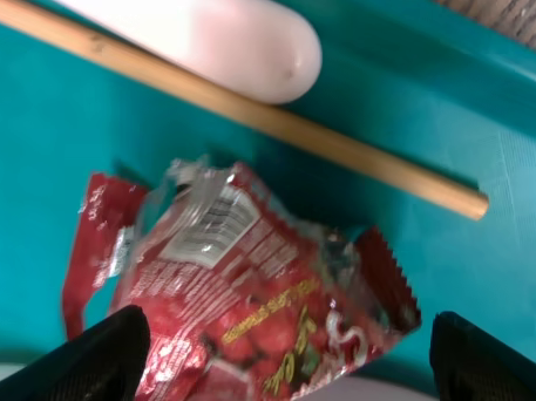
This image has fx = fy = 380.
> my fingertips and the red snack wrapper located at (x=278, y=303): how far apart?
approx. 1.1 centimeters
